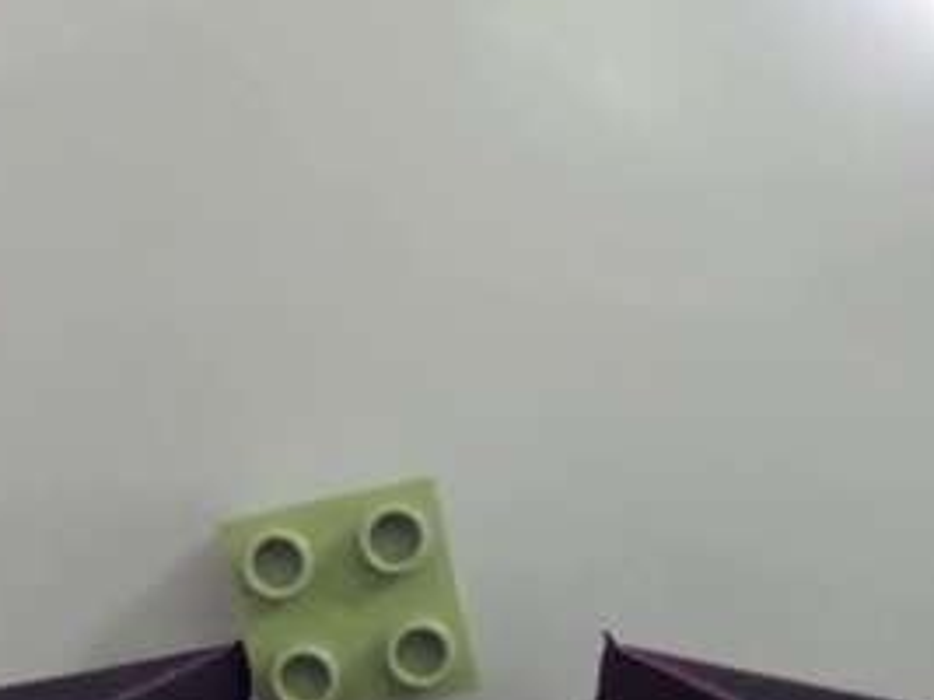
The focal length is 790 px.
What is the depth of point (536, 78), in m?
0.14
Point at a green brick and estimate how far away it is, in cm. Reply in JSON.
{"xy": [351, 600], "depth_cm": 11.2}
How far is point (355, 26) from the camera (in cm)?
13.3
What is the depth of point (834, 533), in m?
0.14
